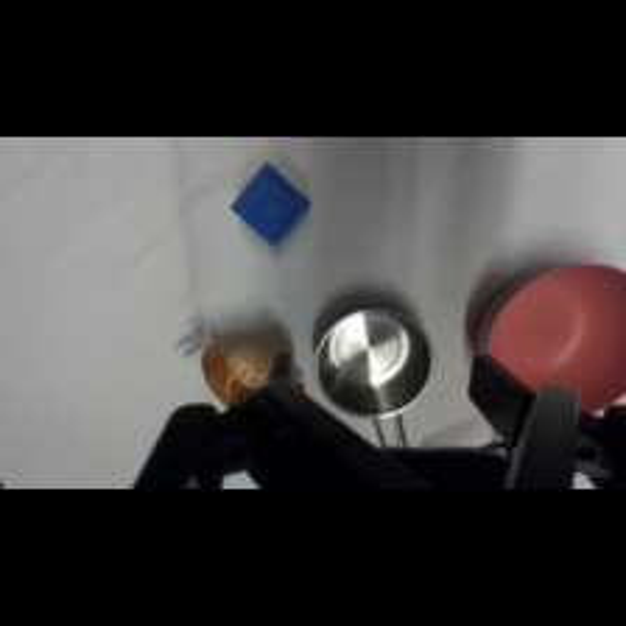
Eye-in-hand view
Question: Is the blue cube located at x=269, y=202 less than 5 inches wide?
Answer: Yes

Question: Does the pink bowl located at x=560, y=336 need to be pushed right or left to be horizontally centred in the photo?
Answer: Left

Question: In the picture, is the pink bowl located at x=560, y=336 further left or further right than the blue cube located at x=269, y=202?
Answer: Right

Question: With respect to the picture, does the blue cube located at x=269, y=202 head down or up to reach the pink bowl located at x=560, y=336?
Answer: Down

